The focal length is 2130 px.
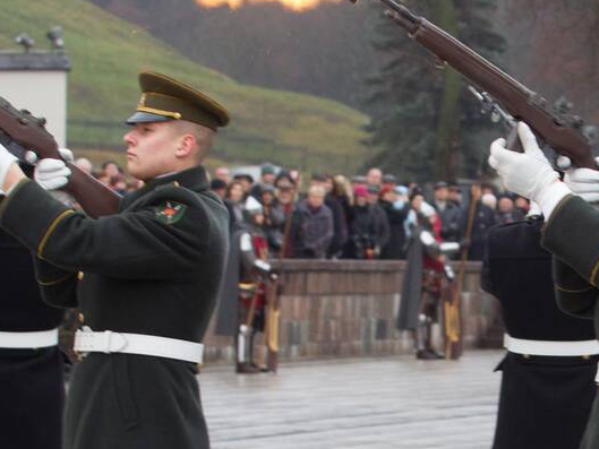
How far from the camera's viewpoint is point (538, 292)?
8.97m

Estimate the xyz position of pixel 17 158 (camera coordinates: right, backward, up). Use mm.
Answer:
(-962, -7251, 224)

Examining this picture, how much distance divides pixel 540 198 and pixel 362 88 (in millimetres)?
56842

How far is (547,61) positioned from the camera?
58.1m

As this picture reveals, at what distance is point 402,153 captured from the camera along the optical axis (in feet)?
161

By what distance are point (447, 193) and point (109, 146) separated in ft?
114

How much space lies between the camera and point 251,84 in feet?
230

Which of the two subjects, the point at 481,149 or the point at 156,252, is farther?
the point at 481,149

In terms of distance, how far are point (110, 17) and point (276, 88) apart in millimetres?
6707

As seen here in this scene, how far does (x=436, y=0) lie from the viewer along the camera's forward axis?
1317 inches

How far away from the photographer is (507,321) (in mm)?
9200

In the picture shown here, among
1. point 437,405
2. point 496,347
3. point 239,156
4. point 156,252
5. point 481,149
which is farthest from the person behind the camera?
point 239,156

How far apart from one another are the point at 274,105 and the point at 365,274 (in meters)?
45.8

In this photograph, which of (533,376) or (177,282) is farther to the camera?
(533,376)

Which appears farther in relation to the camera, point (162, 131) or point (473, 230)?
point (473, 230)

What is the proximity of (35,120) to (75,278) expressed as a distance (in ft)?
2.04

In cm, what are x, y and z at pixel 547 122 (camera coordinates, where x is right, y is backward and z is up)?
(77, -667, 32)

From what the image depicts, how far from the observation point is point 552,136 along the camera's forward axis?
21.8ft

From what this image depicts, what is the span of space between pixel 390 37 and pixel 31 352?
37920mm

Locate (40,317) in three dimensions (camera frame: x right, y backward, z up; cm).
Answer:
(-102, -836, -36)

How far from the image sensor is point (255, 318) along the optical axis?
22.2m

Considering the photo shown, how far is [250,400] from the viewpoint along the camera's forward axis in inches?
719

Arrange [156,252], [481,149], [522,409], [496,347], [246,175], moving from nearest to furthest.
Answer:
1. [156,252]
2. [522,409]
3. [246,175]
4. [496,347]
5. [481,149]
